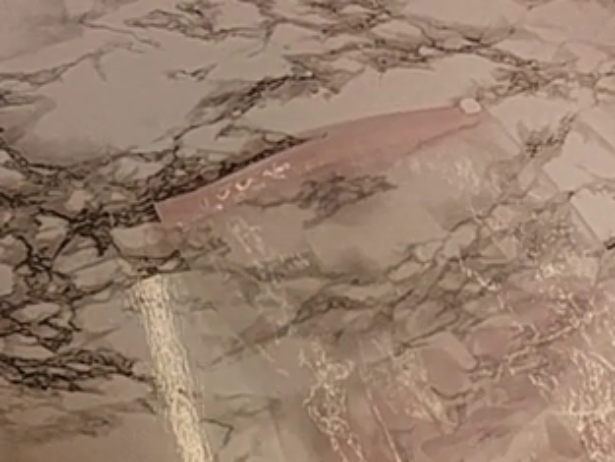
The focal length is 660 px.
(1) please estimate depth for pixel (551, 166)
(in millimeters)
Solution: 485 mm
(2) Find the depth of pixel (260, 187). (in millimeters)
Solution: 409 mm
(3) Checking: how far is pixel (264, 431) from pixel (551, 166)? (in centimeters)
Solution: 30.0 cm
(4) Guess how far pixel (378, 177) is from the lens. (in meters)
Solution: 0.435 m
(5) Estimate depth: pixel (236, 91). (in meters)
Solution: 0.439 m
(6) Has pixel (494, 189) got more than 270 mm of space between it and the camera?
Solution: Yes
